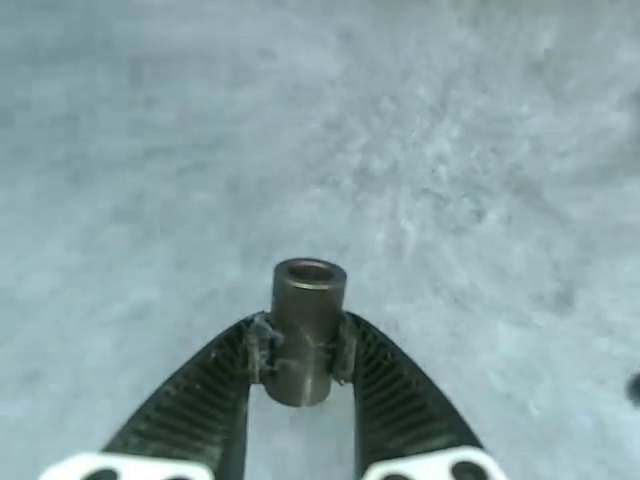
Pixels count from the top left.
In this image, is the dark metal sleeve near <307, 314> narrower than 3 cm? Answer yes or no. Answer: yes
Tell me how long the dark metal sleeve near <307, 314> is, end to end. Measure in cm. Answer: approx. 3.6 cm
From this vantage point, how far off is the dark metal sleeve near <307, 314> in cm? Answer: approx. 10.5 cm
